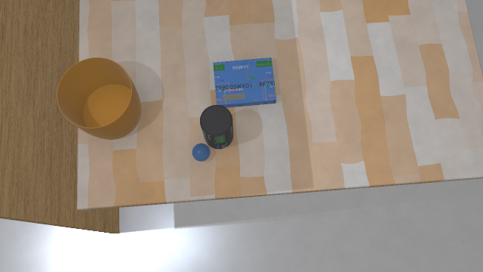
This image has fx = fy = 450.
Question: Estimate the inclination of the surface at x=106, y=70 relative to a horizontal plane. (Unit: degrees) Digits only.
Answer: 87

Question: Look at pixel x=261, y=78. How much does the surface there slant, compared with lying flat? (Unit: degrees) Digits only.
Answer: 0

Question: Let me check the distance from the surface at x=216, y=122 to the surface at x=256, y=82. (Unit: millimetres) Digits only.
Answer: 178

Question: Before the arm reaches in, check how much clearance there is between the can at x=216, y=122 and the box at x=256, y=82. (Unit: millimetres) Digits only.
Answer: 30

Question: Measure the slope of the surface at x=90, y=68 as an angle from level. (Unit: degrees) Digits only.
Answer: 89

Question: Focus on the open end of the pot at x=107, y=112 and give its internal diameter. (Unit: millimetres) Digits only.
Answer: 148

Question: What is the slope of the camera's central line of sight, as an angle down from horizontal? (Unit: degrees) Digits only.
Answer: 76

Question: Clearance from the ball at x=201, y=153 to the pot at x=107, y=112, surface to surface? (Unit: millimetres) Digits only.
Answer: 139

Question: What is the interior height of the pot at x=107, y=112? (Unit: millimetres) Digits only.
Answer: 125

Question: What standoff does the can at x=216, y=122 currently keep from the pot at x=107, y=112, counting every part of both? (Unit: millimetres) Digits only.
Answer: 142

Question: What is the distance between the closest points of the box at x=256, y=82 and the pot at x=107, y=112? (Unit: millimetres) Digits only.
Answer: 168

